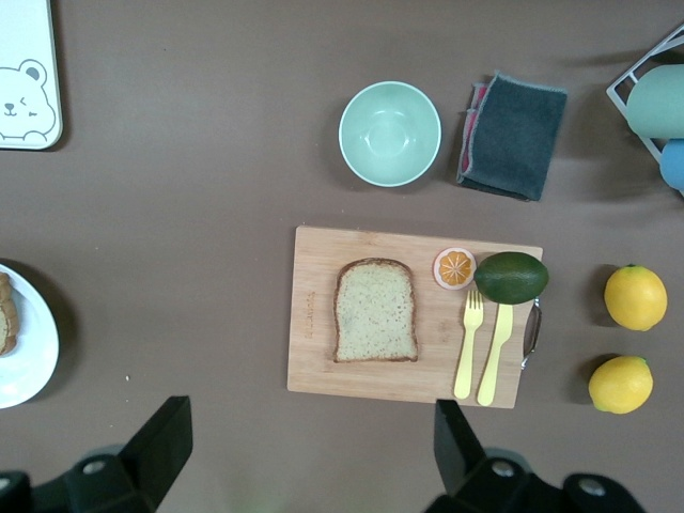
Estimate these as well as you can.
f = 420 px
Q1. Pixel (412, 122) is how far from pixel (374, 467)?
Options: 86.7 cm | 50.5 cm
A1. 50.5 cm

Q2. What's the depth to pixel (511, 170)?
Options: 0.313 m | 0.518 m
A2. 0.518 m

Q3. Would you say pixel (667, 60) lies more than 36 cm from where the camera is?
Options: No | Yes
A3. Yes

